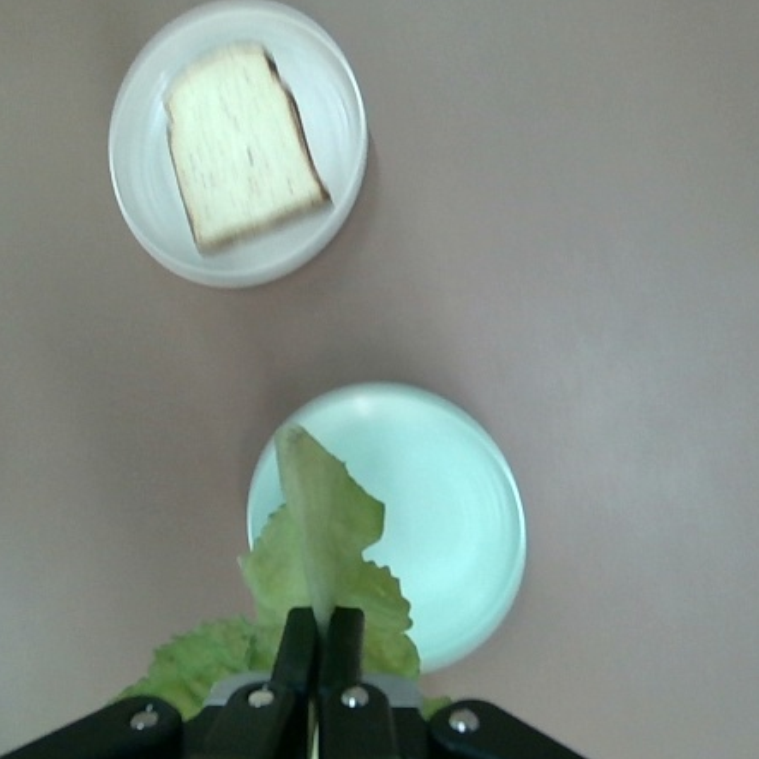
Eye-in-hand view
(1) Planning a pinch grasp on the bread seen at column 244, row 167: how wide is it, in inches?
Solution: I'd put it at 3.9 in.
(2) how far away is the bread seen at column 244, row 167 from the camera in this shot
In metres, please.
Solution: Looks like 0.487 m.
